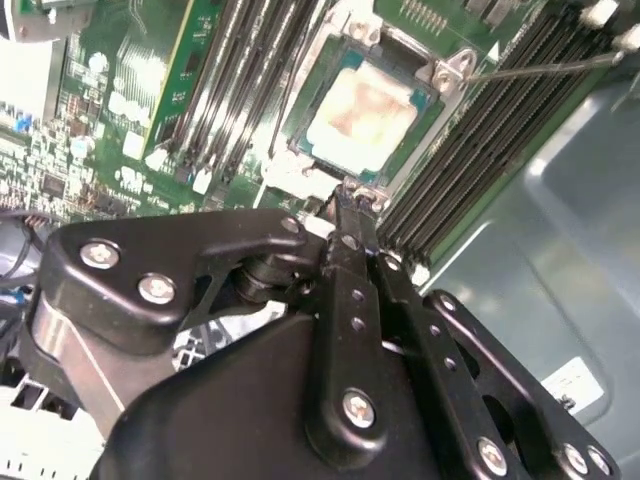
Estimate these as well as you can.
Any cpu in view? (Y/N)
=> Y
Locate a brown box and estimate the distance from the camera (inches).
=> No brown box visible
